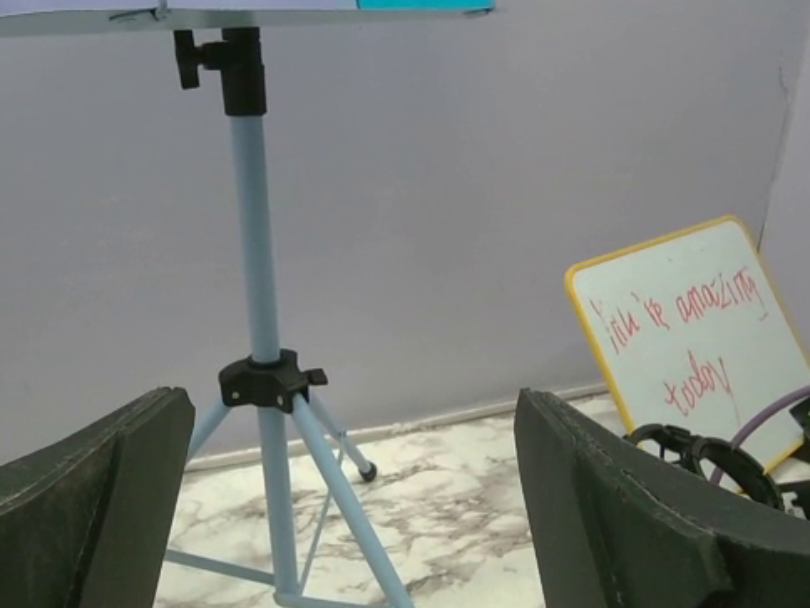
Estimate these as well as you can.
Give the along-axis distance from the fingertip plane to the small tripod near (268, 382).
About 164 millimetres, forward only.
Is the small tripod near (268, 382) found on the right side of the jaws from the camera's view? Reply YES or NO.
NO.
